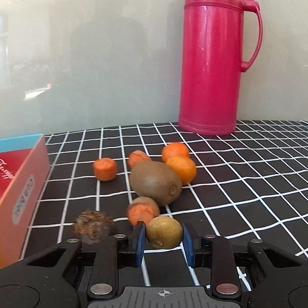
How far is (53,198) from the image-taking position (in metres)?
0.24

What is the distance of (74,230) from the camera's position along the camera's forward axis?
0.568 ft

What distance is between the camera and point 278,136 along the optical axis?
451 mm

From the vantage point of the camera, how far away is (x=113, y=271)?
0.223 ft

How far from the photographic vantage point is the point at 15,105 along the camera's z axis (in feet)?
1.44

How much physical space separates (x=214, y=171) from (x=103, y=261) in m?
0.25

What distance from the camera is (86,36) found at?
1.361 feet

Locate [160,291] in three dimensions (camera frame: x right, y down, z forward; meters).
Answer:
(0.001, 0.042, 0.057)

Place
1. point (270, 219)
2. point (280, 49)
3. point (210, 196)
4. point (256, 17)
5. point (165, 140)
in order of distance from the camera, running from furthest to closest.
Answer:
point (280, 49) → point (256, 17) → point (165, 140) → point (210, 196) → point (270, 219)

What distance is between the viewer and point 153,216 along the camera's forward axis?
0.19m

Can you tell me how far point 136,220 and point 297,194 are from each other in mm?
222

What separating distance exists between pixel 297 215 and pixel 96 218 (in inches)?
8.92

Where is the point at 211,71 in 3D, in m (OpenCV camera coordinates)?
(0.111, -0.165, 0.392)

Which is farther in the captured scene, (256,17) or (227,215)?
(256,17)

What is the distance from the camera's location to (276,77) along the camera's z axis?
53.6cm

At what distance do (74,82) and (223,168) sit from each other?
37.2 centimetres

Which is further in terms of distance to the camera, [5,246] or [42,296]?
[5,246]

